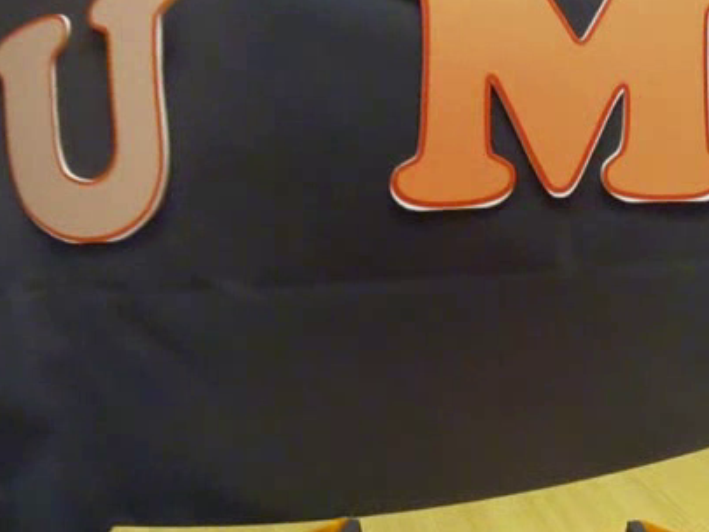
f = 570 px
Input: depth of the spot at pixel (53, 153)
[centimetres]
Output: Roughly 51.3 centimetres.
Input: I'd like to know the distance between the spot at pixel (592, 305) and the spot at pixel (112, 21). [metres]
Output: Roughly 0.611 metres.
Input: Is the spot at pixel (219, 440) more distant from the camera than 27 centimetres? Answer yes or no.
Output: Yes.
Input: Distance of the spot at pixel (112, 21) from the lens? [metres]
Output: Roughly 0.493 metres.
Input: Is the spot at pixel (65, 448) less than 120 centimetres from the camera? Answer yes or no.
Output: Yes.
